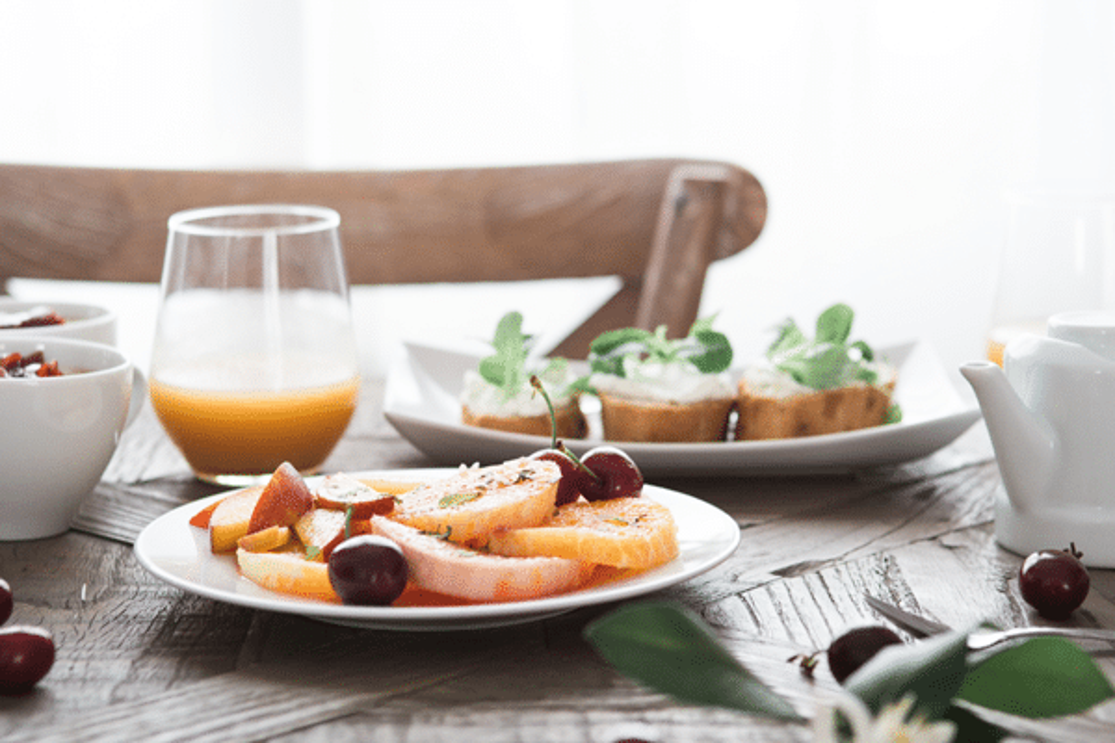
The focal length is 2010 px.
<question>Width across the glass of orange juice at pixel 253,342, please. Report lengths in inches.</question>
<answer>Approximately 3.3 in</answer>
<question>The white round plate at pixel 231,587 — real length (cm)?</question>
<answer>Approximately 19.6 cm</answer>
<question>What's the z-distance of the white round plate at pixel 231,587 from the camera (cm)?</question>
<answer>Approximately 65.4 cm</answer>
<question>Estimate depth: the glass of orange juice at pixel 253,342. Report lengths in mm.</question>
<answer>Approximately 864 mm</answer>
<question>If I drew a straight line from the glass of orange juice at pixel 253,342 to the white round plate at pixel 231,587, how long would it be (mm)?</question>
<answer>Approximately 227 mm</answer>
